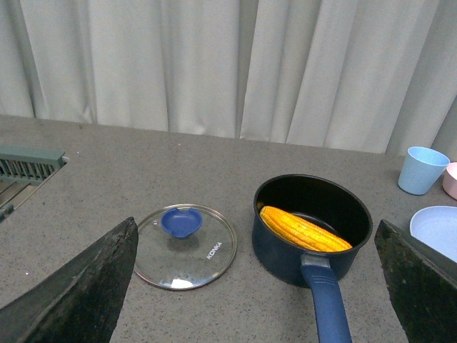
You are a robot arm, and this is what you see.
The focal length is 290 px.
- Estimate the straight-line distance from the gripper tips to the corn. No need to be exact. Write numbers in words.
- Twelve inches.
